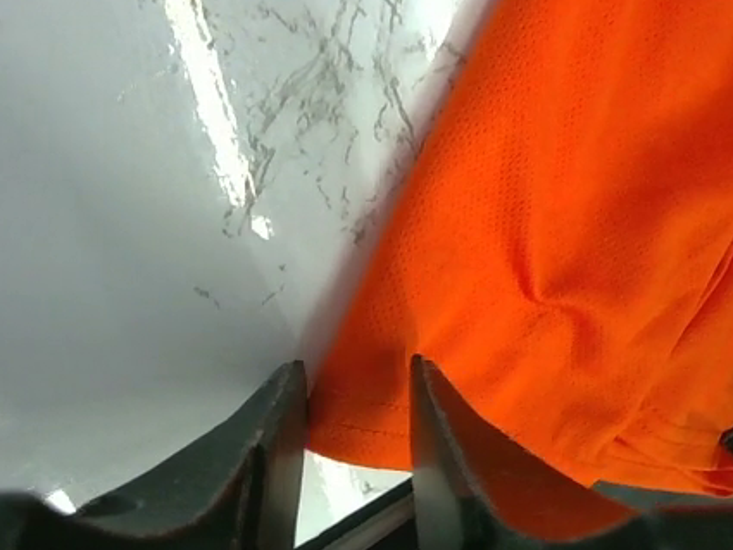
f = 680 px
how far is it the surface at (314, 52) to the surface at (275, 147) 19mm
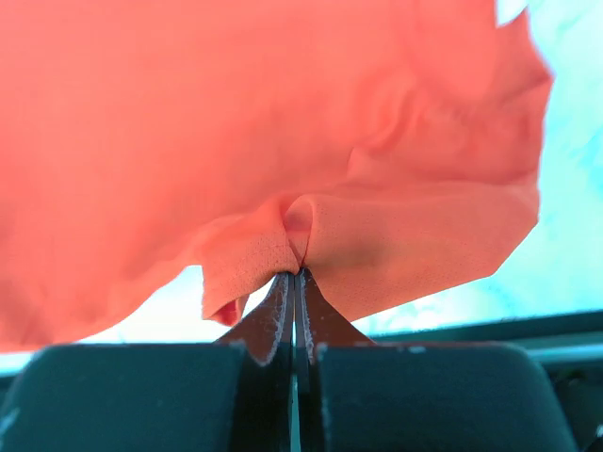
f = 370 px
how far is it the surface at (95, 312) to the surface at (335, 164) 242mm
